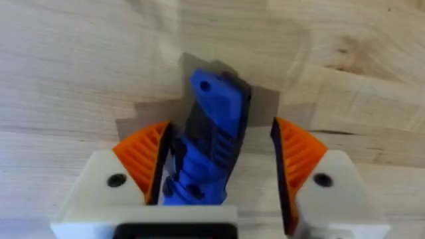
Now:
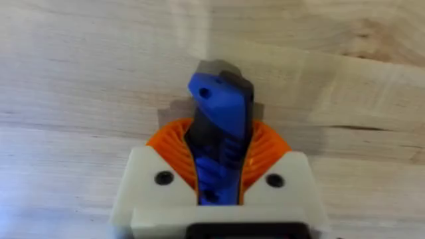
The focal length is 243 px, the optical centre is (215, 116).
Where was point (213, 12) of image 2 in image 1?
[213, 21]
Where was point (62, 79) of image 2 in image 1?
[50, 79]
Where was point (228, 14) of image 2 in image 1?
[228, 24]
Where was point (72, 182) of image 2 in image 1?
[51, 189]
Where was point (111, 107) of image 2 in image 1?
[103, 110]
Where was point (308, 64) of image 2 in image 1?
[295, 74]
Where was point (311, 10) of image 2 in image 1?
[301, 25]
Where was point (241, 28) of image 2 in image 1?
[238, 38]
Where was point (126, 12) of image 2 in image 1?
[127, 14]
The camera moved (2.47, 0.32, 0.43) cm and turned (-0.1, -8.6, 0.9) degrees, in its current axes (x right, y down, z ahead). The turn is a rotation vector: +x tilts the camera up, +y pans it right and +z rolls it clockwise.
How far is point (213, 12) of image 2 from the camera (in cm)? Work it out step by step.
Match in image 1: (213, 21)
Lens distortion: small
Corrected for the turn = (213, 21) rotated by (0.1, 8.6, -0.9) degrees = (248, 19)
Shift in x = 248 - 213 = 35 px
Pixels from centre = 248 - 215 = 33 px
Depth = (focal length * move right - pixels from centre * move ahead) / shift = (243 * 2.47 - 33 * 0.43) / 35 = (600.21 - 14.19) / 35 = 586.02 / 35 = 16.7 cm
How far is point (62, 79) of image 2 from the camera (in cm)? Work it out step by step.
Match in image 1: (50, 79)
Lens distortion: small
Corrected for the turn = (50, 79) rotated by (0.1, 8.6, -0.9) degrees = (98, 84)
Shift in x = 98 - 62 = 36 px
Pixels from centre = 98 - 215 = -117 px
Depth = (focal length * move right - pixels from centre * move ahead) / shift = (243 * 2.47 - (-117) * 0.43) / 36 = (600.21 - (-50.31)) / 36 = 650.52 / 36 = 18.1 cm
